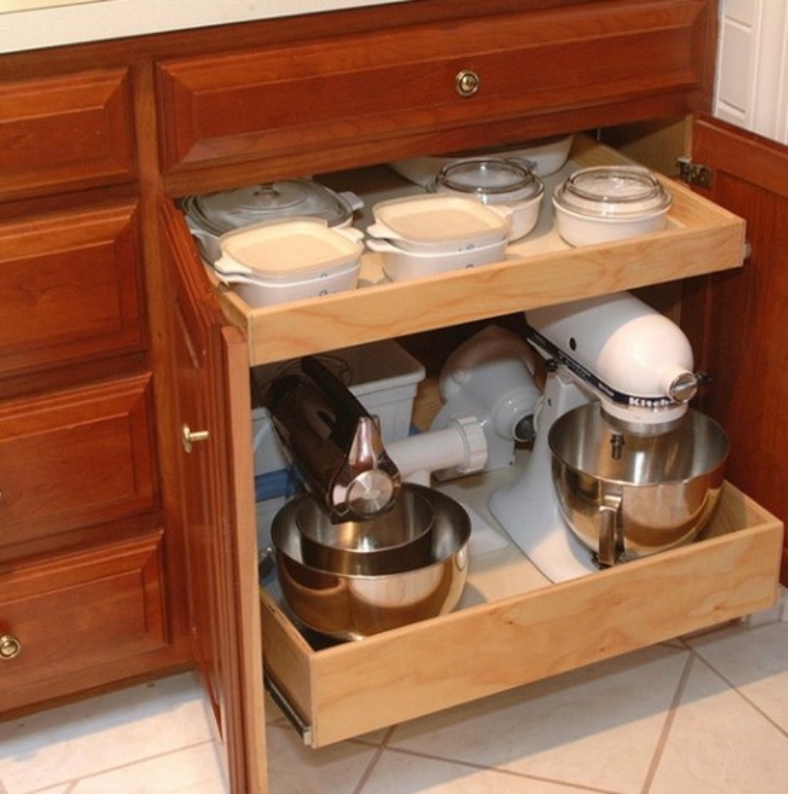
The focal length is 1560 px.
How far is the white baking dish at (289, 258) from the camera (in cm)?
175.7
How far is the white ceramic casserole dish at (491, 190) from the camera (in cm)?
198.3
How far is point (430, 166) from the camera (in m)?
2.125
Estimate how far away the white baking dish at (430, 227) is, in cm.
186.1
